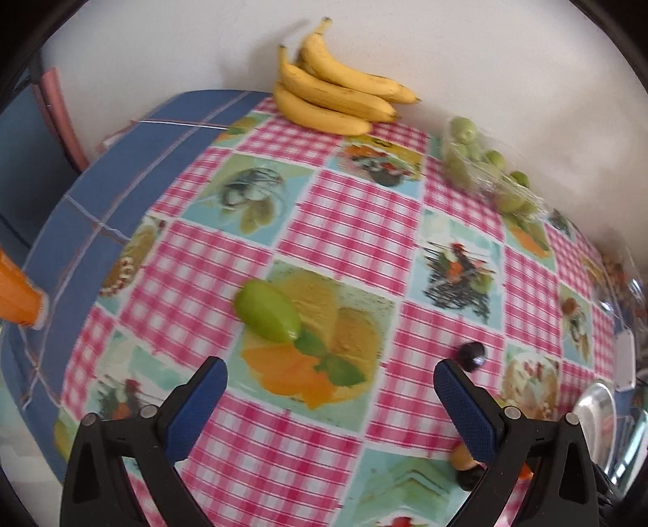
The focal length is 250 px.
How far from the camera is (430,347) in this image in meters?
0.20

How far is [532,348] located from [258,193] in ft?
1.16

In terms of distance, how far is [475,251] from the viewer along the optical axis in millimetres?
247

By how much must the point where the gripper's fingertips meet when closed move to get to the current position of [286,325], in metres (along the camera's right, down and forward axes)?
(-0.029, -0.007, 0.040)

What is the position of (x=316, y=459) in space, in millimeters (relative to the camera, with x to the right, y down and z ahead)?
(-9, 130, 152)

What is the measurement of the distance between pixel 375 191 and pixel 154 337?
268 mm

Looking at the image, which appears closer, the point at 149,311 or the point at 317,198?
the point at 149,311

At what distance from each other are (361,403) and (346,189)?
0.705 feet

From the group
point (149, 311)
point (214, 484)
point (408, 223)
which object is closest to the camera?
point (214, 484)

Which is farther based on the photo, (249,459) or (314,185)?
(314,185)

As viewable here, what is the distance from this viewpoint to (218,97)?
360 millimetres

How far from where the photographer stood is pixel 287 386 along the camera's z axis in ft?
0.57

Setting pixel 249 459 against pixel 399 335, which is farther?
pixel 399 335

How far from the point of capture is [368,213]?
24.9 cm

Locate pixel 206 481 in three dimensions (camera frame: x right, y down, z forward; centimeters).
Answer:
(-9.5, 15.3, 13.0)

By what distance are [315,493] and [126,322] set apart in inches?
8.67

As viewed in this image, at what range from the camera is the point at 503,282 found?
23.5 centimetres

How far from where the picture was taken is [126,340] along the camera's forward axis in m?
0.17

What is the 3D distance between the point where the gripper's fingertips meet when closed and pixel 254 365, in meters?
0.08

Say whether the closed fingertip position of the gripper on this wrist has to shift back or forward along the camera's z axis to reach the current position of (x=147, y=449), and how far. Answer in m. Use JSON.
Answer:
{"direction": "back", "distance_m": 0.086}

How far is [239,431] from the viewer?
0.507 feet

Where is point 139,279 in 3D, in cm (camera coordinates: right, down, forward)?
(-18.6, -0.5, 19.4)

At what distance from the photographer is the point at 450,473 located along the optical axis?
15.0 cm

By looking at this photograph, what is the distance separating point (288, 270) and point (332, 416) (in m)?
0.13

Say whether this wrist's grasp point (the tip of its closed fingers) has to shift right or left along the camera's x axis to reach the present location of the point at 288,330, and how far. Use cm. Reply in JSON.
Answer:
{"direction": "left", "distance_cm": 2.8}

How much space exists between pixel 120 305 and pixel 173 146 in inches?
10.05

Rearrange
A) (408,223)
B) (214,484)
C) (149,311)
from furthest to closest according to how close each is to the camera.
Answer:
(408,223), (149,311), (214,484)
